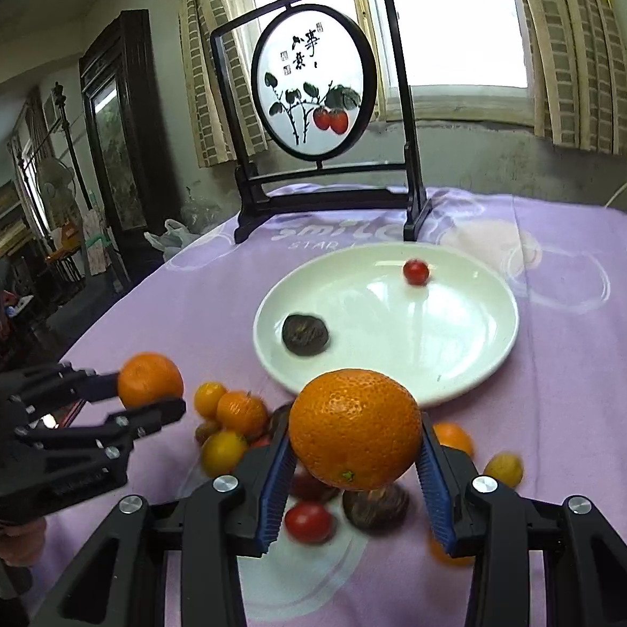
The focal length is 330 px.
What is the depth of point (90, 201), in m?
1.37
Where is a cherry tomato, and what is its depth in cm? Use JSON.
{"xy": [308, 522], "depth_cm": 17.5}
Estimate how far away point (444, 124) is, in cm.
89.6
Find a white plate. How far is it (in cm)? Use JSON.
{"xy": [439, 337], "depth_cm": 30.6}
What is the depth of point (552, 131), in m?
0.68
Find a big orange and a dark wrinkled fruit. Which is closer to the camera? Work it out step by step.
Big orange: pixel (356, 426), depth ≈ 9.2 cm
Dark wrinkled fruit: pixel (305, 332), depth ≈ 30.2 cm
Comparison: 9.2 < 30.2
Answer: big orange
